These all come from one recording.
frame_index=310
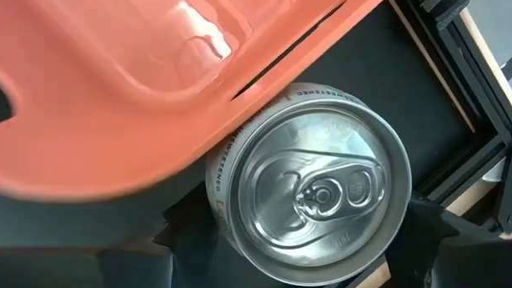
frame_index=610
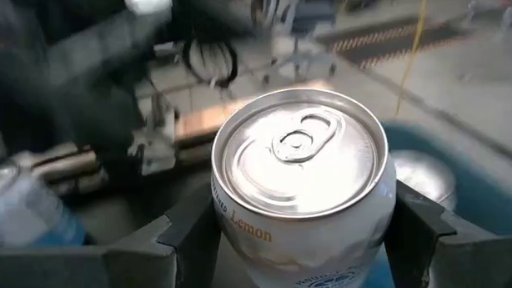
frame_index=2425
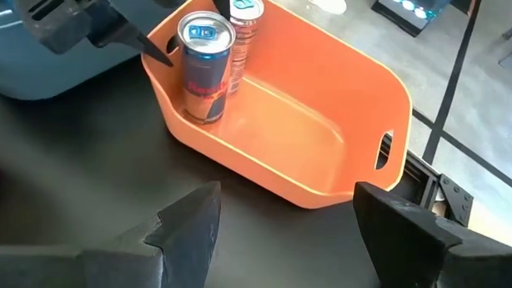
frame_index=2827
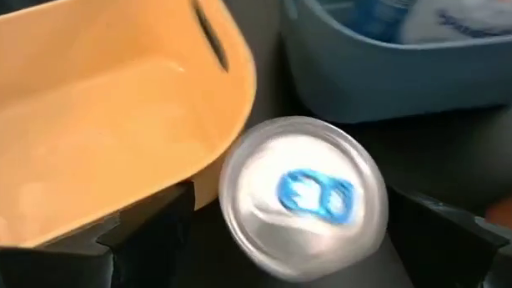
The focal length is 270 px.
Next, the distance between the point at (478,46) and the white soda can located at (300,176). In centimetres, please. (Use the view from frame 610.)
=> Straight-line distance, the point at (478,46) to the white soda can located at (300,176): 351.0 cm.
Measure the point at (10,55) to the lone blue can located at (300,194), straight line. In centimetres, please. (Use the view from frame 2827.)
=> Going straight from the point at (10,55) to the lone blue can located at (300,194) covers 24.8 cm.
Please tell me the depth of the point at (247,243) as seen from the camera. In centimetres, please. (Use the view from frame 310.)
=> In camera coordinates, the point at (247,243) has a depth of 8.1 cm.
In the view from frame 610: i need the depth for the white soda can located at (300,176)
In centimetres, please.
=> From the look of it, the white soda can located at (300,176) is 7.6 cm from the camera.
